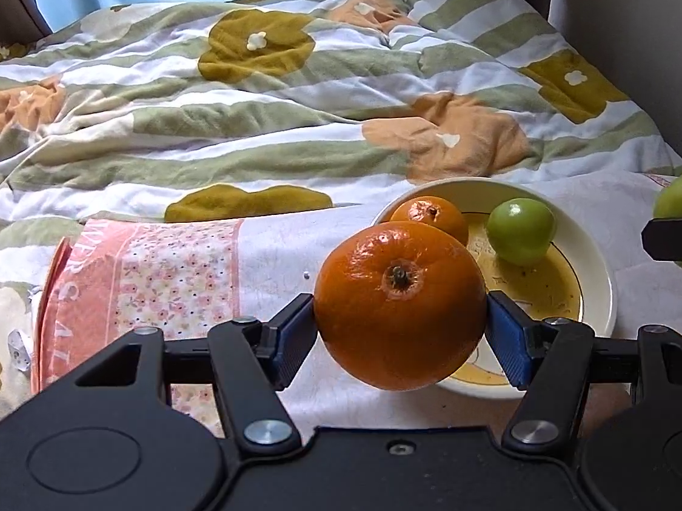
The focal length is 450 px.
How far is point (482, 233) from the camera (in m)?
0.388
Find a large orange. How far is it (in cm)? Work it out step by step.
Position in the image: (400, 294)
Edge pixels: (320, 332), (482, 278)
Apparent size = √((482 - 320)² + (332 - 278)²) = 171 px
True size ≈ 5.2 cm
Distance from the camera = focal length · true size / apparent size = 450 · 5.2 / 171 = 13.7 cm
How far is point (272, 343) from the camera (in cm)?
10.5
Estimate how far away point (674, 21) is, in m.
0.903
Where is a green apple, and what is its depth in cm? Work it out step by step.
Position in the image: (521, 226)
Edge pixels: (489, 218), (551, 241)
Apparent size = √((551 - 489)² + (241 - 218)²) = 66 px
True size ≈ 5.3 cm
Distance from the camera = focal length · true size / apparent size = 450 · 5.3 / 66 = 36.1 cm
